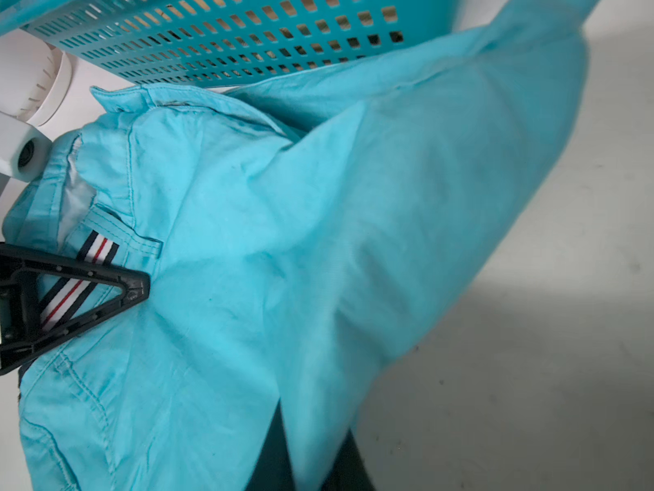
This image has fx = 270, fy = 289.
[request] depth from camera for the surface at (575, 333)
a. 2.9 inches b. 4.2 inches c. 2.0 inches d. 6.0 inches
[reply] b.
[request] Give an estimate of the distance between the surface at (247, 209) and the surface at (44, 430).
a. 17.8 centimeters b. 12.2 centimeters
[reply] a.
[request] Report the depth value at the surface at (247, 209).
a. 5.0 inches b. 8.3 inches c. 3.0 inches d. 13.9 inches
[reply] a.
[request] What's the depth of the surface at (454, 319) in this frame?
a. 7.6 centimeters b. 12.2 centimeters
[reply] b.
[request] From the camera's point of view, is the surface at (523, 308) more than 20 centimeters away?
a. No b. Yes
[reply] a.
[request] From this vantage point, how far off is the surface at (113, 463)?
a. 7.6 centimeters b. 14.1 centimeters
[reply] b.
